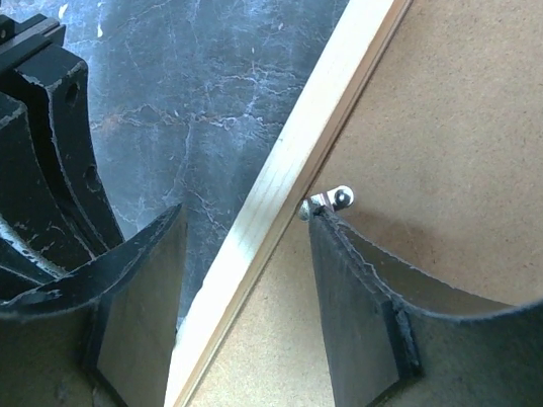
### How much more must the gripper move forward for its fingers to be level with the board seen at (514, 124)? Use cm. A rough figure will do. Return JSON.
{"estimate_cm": 1}

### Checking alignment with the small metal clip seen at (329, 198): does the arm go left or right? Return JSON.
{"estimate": "right"}

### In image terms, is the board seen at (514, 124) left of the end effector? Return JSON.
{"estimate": false}

